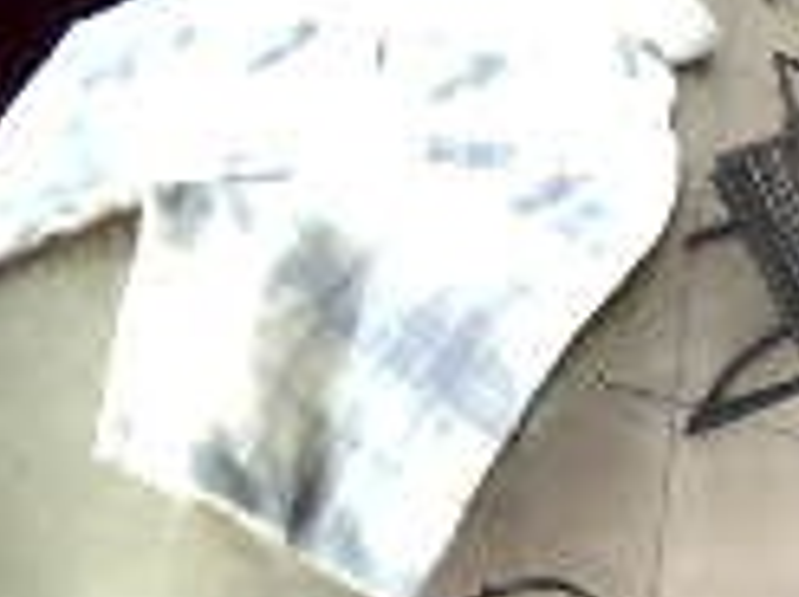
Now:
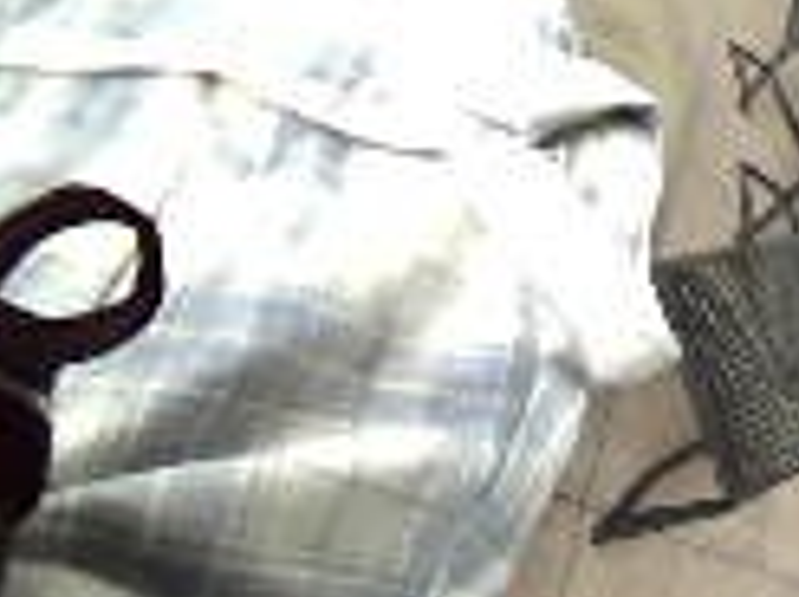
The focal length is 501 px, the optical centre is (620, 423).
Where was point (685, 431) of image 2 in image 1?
[766, 318]
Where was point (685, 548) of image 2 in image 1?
[777, 435]
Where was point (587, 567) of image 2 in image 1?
[687, 458]
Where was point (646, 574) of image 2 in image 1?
[742, 461]
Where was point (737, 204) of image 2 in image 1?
[780, 93]
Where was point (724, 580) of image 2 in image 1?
out of view
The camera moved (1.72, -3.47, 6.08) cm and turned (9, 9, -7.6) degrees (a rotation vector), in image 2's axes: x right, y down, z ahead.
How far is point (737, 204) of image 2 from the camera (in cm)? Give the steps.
Same point in image 1: (780, 93)
Lens distortion: too large to triangulate
Depth by eye: about 143.3 cm
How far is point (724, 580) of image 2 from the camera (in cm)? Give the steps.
Same point in image 1: out of view, so can't triangulate
Depth by eye: about 110.1 cm
